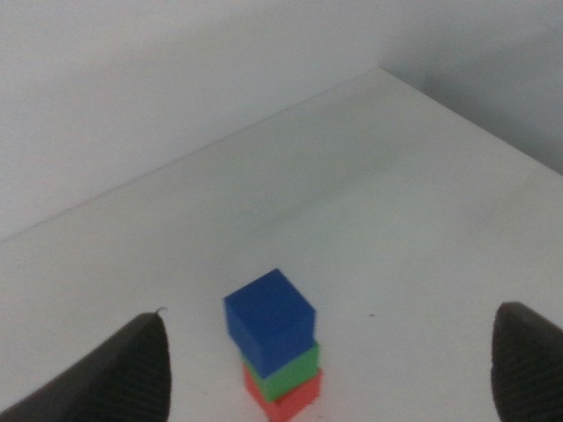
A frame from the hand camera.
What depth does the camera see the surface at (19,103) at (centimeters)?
Roughly 56.7 cm from the viewpoint.
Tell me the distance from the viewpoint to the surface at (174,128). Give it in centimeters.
Looks like 71.7 cm.
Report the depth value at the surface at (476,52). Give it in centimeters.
Estimated at 89.9 cm.
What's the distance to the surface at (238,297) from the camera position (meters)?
Its depth is about 0.408 m.
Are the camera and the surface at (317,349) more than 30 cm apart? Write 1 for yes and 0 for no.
1
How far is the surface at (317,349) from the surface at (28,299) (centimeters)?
Straight line: 33.8 cm.
